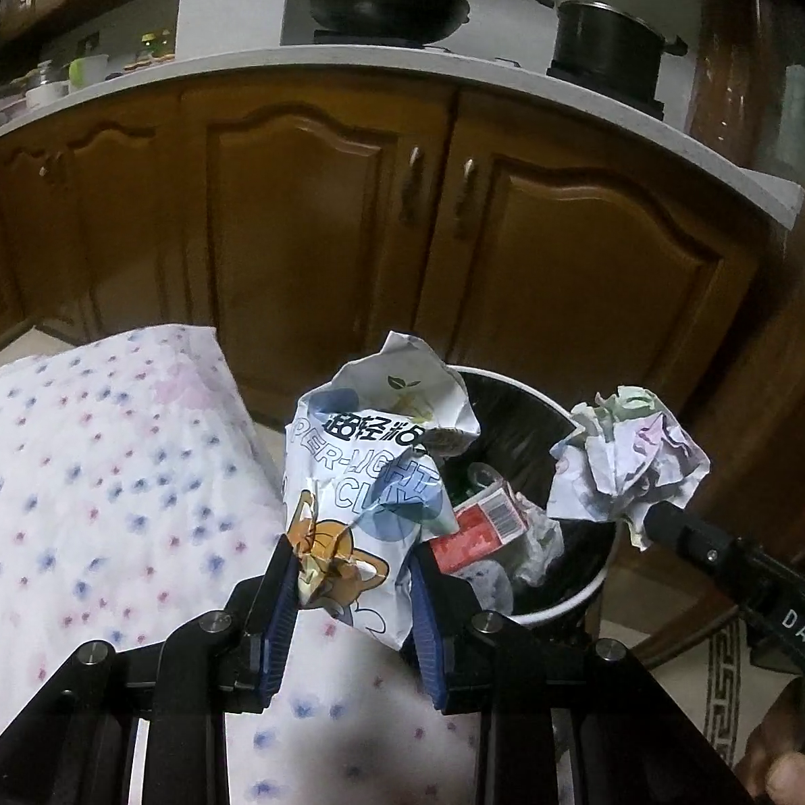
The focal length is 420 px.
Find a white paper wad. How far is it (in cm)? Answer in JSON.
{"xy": [363, 491], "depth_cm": 10.2}
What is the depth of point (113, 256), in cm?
79.0
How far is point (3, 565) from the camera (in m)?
0.18
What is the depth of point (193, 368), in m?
0.33
